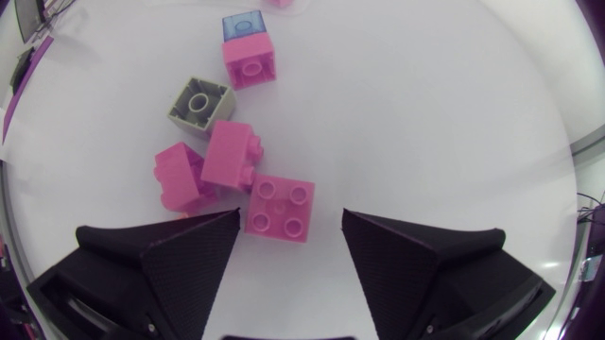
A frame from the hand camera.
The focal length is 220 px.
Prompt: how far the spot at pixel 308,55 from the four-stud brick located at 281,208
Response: about 4.7 inches

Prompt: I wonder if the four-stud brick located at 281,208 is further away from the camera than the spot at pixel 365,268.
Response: yes

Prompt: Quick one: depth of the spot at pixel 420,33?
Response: about 6.8 inches

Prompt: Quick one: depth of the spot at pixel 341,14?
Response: about 6.8 inches

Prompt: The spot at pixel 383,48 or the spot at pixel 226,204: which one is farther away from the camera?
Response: the spot at pixel 383,48

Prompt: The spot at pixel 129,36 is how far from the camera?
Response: about 6.6 inches

